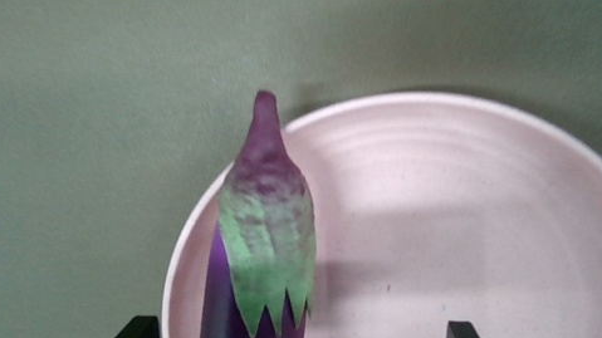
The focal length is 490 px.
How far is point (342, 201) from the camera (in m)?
0.200
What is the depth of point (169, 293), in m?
0.193
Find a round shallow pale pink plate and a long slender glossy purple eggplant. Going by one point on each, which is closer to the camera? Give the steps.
Round shallow pale pink plate: at (463, 210), depth ~ 19.6 cm
Long slender glossy purple eggplant: at (259, 284), depth ~ 15.5 cm
Compare the depths: 15.5 < 19.6
Answer: long slender glossy purple eggplant
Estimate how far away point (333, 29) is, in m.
0.192
